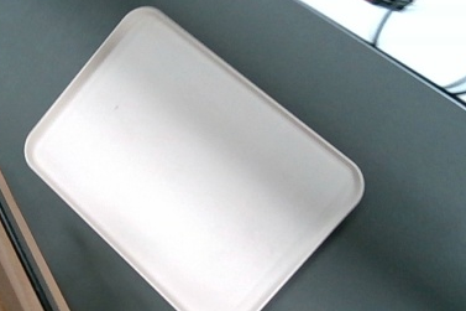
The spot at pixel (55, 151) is 0.0 cm above the work surface.
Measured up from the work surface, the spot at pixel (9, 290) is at 26.8 cm.
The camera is 59.9 cm above the work surface.
